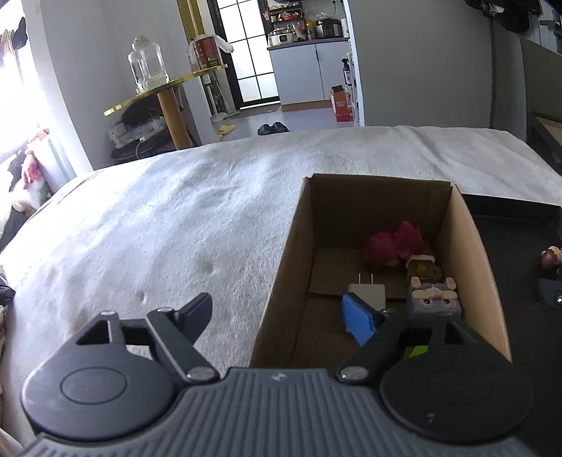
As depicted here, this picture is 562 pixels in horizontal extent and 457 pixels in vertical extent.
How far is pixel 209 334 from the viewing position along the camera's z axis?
24.0cm

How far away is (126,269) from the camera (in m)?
0.36

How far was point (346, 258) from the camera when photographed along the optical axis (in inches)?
10.66

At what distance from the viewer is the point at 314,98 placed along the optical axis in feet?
8.03

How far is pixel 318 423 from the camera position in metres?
0.04

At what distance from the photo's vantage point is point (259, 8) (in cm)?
217.1

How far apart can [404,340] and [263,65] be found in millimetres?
3326

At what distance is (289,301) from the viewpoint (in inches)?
7.27

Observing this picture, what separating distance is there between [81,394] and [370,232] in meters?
0.27

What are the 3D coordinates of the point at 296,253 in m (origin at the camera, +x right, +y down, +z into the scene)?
(0.015, 0.016, 0.196)

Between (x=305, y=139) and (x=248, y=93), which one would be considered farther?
(x=248, y=93)

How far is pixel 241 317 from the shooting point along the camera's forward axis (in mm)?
250

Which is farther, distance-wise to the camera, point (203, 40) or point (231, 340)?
point (203, 40)

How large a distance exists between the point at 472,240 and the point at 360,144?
0.44 metres

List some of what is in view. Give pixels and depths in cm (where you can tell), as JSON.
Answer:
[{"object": "gold round side table", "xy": [168, 91]}, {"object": "cardboard box", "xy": [278, 281]}, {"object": "white bedcover", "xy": [158, 228], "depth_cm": 43.1}, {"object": "white plug adapter", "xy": [368, 293]}, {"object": "pink fuzzy toy", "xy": [390, 242], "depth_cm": 22.8}]

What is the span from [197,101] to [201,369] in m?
1.89

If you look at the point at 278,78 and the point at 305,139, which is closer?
the point at 305,139

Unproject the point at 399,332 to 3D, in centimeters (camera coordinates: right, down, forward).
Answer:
(4.2, 3.4, 7.8)
